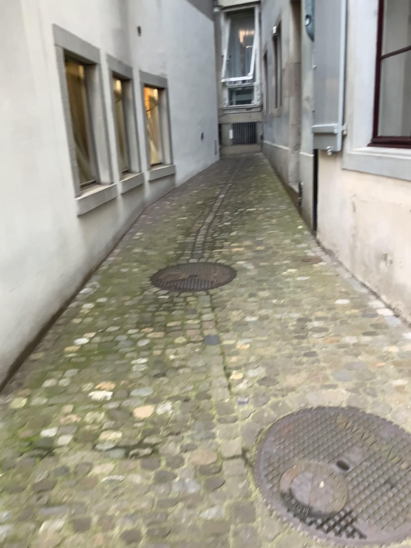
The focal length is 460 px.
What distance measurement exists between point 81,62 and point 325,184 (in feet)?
7.99

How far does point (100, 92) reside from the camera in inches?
177

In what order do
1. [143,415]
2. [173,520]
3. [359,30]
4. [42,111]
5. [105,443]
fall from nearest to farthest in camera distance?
[173,520], [105,443], [143,415], [42,111], [359,30]

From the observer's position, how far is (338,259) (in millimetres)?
4004

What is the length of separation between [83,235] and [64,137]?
85 cm

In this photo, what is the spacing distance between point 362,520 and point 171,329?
169cm

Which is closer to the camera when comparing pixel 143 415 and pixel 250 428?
pixel 250 428

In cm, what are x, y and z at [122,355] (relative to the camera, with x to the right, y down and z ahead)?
(-51, 54, 281)

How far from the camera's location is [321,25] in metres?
4.07

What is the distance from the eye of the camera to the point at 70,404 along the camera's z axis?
2393mm

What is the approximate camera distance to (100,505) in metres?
1.79

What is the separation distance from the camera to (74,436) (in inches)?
85.2

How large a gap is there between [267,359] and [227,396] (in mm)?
396

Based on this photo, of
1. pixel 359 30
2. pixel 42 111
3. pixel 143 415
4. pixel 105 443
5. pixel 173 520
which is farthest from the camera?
pixel 359 30

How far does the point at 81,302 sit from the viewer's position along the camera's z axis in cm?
357

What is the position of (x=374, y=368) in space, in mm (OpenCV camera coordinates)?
(917, 541, 2461)

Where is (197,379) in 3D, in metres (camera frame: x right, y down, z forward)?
(-0.04, 0.61, 2.51)

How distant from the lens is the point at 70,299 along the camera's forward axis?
11.7 feet

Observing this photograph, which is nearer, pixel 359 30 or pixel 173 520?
pixel 173 520

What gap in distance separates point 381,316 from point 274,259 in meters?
1.34

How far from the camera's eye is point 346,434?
2041 millimetres

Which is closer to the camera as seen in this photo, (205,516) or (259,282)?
(205,516)

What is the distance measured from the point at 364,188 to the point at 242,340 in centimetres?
149
